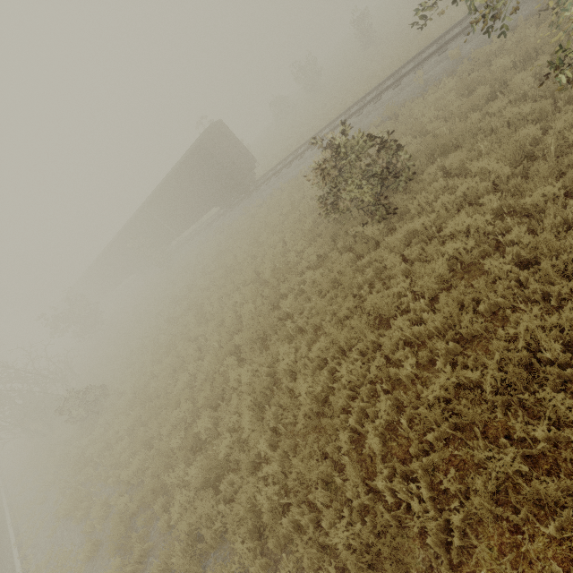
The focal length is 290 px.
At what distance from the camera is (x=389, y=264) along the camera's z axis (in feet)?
23.6

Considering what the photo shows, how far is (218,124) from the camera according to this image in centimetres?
1977

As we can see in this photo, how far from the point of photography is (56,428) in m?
18.5

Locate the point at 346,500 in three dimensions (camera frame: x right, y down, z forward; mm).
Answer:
(998, 3593, 4801)

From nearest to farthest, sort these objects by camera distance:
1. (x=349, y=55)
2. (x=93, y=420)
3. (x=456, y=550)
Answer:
(x=456, y=550)
(x=93, y=420)
(x=349, y=55)

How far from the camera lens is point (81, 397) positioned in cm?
1563

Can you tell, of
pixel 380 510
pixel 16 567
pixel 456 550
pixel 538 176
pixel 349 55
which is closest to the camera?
pixel 456 550

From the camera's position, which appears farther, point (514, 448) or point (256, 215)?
point (256, 215)

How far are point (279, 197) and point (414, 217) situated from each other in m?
10.8

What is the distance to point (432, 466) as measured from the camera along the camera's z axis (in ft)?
13.4

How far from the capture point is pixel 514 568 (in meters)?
3.21

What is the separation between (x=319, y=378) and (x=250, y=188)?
19625mm

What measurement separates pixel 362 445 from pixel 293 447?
64.8 inches

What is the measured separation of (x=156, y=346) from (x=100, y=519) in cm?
720

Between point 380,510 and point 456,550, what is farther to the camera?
point 380,510

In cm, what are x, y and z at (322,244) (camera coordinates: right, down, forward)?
(134, -154, 1061)

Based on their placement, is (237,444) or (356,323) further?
(237,444)

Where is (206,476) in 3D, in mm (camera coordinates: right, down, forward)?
(-1913, 4542, 6840)

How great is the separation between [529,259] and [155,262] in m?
26.7

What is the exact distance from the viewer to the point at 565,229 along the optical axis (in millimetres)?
4684

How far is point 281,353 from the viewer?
297 inches

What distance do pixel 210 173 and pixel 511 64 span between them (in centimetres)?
1646

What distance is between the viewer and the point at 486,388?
418 cm
